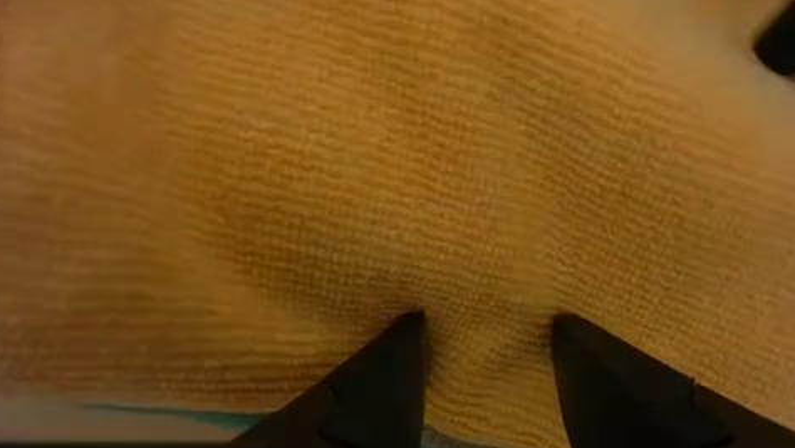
- From the wrist camera view, how far is the orange towel at (411, 161) from the fingertips? Reply in plain English.
- My estimate: 40 mm.
